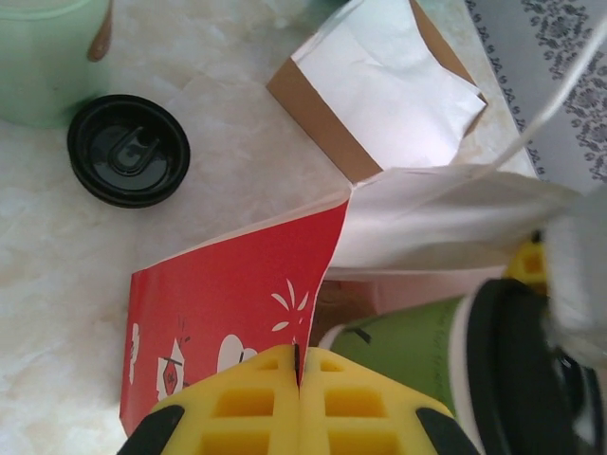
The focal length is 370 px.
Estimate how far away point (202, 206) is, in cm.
34.6
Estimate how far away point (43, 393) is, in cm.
27.0
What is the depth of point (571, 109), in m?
0.603
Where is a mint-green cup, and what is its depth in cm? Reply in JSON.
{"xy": [53, 40], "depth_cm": 20.7}
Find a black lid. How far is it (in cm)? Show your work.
Pixel: (127, 146)
Opposite edges: (128, 95), (128, 207)
Size in the image = 207 − 95 = 112 px
True size ≈ 9.1 cm
Distance = focal length × true size / size in the image = 370 × 9.1 / 112 = 30.1 cm
